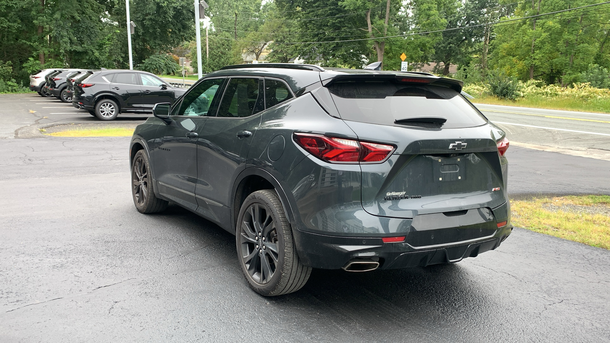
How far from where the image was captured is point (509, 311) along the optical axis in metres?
3.70

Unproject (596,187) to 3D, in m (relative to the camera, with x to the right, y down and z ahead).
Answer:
(4.84, 0.27, 8.38)

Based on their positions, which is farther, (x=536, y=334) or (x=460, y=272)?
(x=460, y=272)

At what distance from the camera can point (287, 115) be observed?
371cm

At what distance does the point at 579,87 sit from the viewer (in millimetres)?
33719

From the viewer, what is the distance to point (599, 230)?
5.72 m

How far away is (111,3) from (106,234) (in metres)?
41.8

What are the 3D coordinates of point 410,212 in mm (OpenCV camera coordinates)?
(691, 265, 3299)

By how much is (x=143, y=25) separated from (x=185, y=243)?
3978 cm

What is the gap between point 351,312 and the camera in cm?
362

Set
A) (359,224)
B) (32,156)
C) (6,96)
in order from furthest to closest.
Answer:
(6,96), (32,156), (359,224)

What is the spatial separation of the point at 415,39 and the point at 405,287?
56683 mm

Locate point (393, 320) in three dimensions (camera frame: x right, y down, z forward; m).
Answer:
(0.62, 1.03, 3.51)

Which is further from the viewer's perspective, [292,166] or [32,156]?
[32,156]

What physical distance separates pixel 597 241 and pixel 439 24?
54.4 m

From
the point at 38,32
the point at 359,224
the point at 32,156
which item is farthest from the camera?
the point at 38,32

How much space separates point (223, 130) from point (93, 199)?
11.2 feet

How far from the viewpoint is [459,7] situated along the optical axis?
70.9 m

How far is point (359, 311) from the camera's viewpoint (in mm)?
3637

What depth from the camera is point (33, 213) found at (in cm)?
605

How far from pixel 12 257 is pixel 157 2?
38040 millimetres

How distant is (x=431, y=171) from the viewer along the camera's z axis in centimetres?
341

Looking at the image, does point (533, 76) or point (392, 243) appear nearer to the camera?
point (392, 243)
